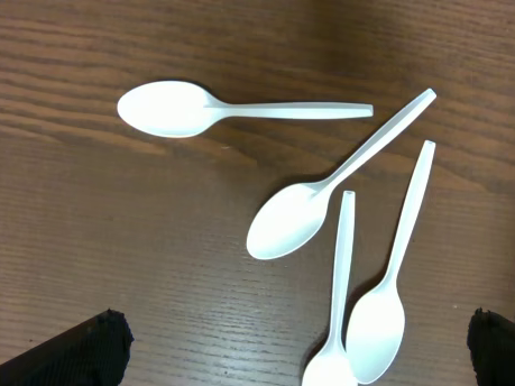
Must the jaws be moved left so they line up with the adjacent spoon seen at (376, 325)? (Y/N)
N.
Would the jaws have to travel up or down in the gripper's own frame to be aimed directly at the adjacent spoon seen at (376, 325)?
down
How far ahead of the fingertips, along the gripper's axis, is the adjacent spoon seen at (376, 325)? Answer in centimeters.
11.4
